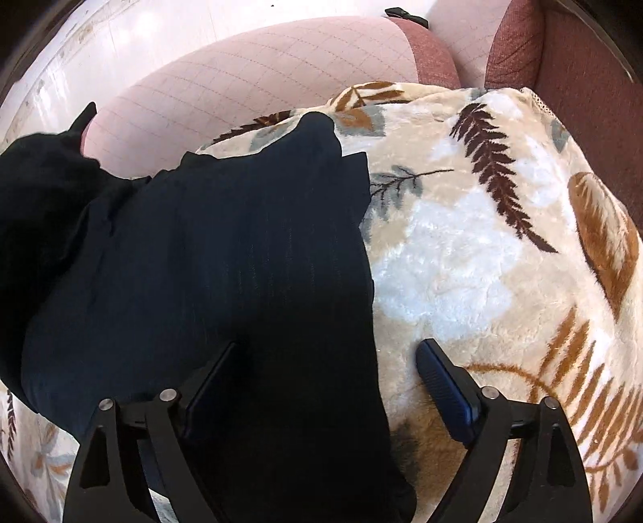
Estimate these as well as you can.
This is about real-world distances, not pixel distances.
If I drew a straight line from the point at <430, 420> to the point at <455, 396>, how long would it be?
around 4.2 centimetres
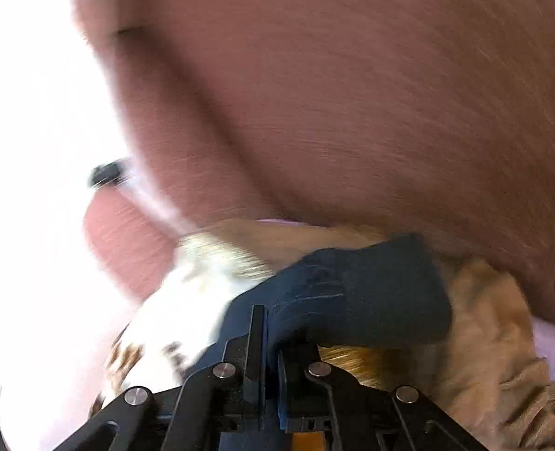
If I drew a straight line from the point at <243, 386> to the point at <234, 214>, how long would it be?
around 29.8 centimetres
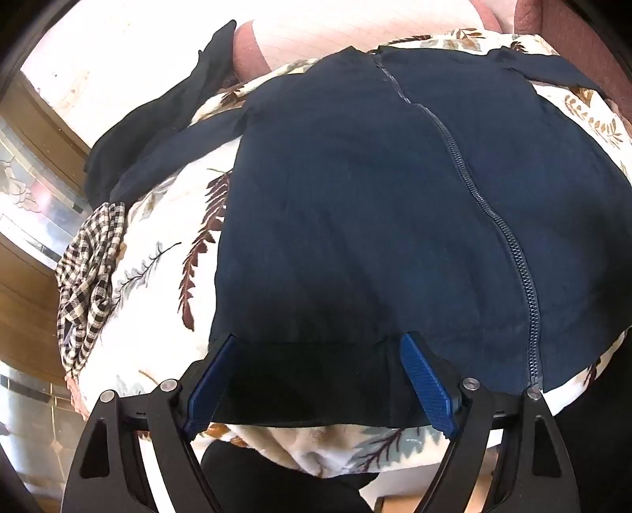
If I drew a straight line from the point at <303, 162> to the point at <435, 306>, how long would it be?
around 17.9 centimetres
